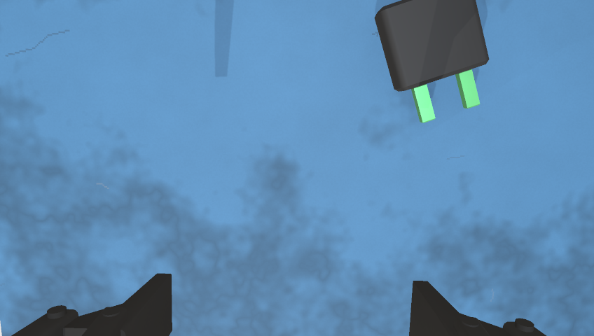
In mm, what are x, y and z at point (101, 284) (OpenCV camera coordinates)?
(-104, 62, 197)

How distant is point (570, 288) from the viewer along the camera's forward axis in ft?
0.671

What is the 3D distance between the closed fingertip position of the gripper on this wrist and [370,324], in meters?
0.087

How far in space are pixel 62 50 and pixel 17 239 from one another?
100 millimetres

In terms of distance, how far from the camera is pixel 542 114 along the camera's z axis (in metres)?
0.188

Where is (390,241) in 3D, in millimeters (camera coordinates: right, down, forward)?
(50, 39, 197)

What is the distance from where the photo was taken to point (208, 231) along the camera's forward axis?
7.63 inches

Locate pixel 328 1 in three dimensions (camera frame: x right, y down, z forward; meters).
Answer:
(0.015, -0.079, 0.177)

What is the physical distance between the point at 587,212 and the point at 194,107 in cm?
21.2

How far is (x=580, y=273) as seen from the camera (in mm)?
203

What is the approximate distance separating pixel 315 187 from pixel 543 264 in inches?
5.18

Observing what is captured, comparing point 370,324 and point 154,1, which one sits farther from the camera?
point 370,324

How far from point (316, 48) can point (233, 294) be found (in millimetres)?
135

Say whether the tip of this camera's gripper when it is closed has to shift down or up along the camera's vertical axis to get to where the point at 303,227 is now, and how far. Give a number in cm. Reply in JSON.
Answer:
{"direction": "up", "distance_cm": 2.0}

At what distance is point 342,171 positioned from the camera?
19.0 centimetres

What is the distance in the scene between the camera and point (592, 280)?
204 mm

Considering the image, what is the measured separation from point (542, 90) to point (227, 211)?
17.0 centimetres

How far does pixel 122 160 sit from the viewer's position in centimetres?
18.7

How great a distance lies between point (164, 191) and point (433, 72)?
0.142 m

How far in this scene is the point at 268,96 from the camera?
18.3 centimetres

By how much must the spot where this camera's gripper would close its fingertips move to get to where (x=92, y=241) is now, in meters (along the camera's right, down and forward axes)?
(-0.104, -0.013, 0.056)

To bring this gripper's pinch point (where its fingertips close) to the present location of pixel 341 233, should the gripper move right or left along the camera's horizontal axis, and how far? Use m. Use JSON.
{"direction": "right", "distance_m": 0.025}

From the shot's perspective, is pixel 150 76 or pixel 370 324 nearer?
pixel 150 76

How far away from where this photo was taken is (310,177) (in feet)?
0.625
